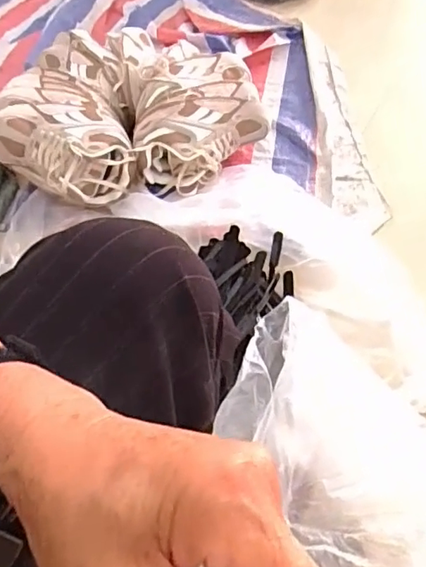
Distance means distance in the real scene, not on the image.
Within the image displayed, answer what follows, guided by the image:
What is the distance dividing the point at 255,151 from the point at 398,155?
0.886ft

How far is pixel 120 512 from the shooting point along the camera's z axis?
0.162m

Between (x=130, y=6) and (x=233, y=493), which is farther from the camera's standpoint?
(x=130, y=6)

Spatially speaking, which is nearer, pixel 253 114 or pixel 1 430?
pixel 1 430

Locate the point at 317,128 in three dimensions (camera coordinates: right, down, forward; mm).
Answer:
(209, -311, 1015)

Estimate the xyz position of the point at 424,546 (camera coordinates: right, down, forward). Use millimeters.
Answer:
(196, 238, 528)

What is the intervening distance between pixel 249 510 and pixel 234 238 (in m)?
0.689

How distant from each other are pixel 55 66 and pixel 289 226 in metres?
0.593

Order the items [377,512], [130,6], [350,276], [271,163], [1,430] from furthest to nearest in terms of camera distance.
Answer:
[130,6], [271,163], [350,276], [377,512], [1,430]

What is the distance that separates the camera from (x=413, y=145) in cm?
98.3

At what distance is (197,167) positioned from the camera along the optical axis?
914 mm

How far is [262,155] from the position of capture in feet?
3.244

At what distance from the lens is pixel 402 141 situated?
0.994 m

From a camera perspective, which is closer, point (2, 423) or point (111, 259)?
point (2, 423)

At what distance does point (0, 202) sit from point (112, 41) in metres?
0.414

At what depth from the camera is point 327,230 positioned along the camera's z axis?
2.776 feet

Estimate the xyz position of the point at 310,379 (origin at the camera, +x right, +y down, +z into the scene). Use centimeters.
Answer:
(11.3, 10.7, 63.4)

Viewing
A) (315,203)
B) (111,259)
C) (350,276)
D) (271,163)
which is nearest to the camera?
(111,259)

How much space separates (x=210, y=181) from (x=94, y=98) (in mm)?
265

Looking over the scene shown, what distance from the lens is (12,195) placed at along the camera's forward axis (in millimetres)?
994

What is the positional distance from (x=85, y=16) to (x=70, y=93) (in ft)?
2.048

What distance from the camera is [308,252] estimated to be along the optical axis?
0.820 meters

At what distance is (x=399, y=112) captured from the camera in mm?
1025
